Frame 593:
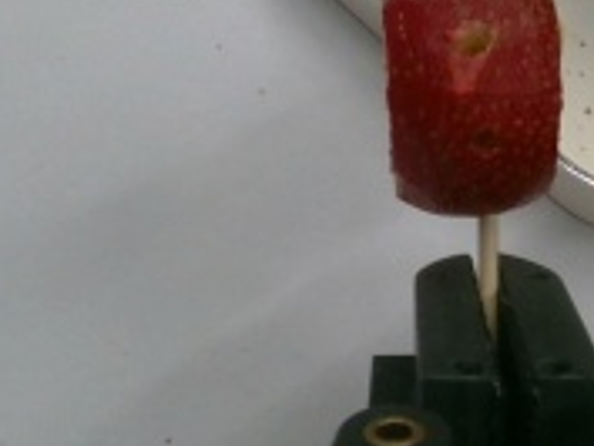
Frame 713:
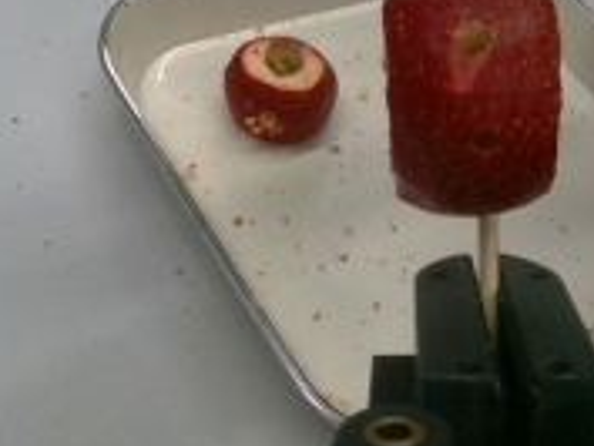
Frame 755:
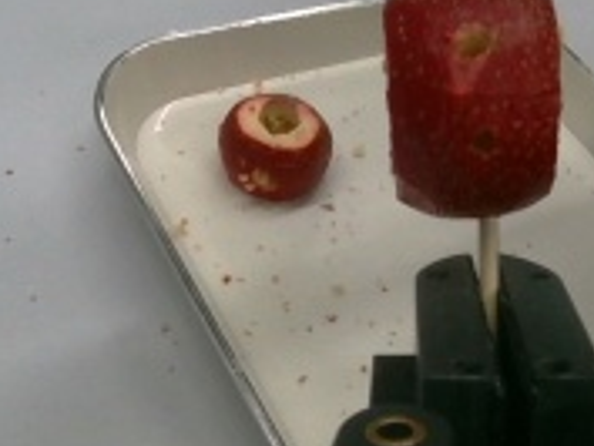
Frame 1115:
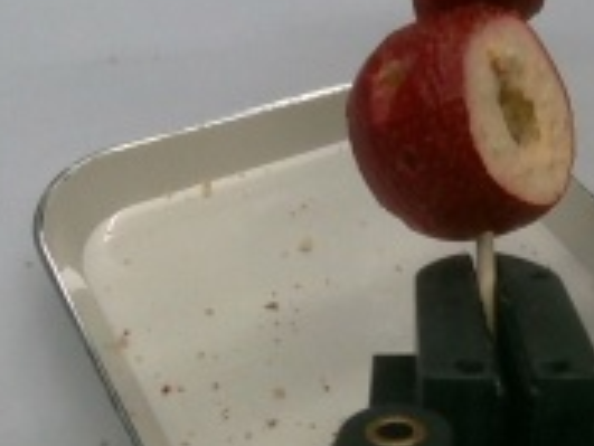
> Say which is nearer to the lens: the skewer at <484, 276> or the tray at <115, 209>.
skewer
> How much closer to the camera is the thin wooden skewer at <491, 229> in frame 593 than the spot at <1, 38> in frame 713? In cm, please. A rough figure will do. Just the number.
13
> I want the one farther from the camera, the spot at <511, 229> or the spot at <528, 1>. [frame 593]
spot at <511, 229>
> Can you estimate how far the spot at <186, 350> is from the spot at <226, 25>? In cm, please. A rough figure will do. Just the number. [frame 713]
11
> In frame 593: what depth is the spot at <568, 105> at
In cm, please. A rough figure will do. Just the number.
17
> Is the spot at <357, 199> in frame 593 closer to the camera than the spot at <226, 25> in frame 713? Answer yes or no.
yes
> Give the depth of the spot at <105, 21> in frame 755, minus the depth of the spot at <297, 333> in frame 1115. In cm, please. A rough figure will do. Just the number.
5
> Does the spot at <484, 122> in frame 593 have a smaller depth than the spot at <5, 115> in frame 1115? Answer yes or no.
yes
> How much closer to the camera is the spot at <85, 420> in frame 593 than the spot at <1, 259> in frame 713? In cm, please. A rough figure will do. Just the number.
4
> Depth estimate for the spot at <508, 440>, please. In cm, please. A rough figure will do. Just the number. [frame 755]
8
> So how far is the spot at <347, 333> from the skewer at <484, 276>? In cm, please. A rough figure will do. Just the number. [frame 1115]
11
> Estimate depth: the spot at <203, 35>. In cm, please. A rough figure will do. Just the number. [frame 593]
19
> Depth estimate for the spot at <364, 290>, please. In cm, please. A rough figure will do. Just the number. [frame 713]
18
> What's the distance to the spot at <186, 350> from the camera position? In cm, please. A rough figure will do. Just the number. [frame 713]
17
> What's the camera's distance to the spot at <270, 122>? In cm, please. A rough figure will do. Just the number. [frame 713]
19
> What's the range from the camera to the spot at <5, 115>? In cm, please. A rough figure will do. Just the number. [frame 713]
20
